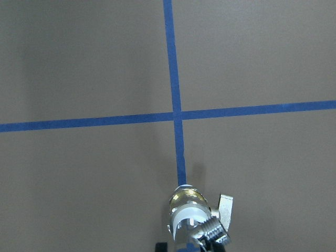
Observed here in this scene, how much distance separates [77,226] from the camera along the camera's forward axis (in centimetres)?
29.5

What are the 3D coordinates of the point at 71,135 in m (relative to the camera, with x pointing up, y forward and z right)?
(-0.012, 0.292, -0.117)

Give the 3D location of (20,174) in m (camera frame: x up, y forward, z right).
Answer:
(-0.060, 0.296, -0.181)

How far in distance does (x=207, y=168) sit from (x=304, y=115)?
0.423 ft

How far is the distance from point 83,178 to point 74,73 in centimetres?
12.6

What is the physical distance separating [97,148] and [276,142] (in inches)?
8.38

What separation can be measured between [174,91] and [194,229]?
0.158 meters

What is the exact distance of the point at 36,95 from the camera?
0.958 ft

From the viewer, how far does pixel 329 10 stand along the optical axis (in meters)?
0.277

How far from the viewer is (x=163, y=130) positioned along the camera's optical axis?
28.8cm

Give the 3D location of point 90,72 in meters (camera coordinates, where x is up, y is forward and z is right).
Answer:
(0.063, 0.289, -0.093)

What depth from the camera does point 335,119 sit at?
281 mm

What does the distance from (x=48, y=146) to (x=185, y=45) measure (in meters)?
0.204

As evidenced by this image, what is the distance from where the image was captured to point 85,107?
0.291 m

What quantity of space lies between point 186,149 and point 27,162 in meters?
0.194

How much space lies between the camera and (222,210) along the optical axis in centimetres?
23.4

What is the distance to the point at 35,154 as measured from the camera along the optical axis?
0.294 meters

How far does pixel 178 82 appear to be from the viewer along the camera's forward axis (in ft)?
0.938
